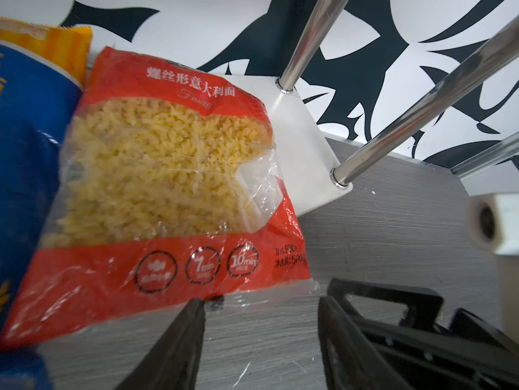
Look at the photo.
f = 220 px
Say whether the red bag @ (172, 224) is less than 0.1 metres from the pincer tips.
yes
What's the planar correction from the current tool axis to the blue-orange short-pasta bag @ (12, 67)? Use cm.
left by 15.2 centimetres; up by 8.9 centimetres
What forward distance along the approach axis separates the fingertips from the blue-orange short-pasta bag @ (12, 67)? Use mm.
approx. 89 millimetres
